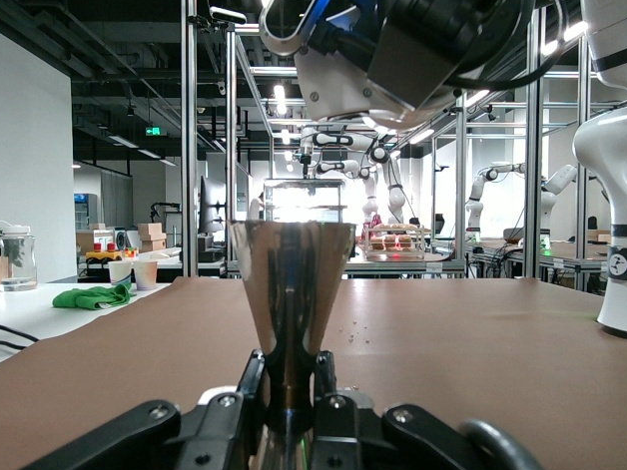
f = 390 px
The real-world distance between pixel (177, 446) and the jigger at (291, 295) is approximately 5 cm.
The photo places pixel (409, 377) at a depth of 47 cm.
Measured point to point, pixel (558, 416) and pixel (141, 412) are 42 cm apart.
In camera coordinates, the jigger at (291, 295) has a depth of 13 cm.
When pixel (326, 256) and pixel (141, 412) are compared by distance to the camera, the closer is pixel (141, 412).
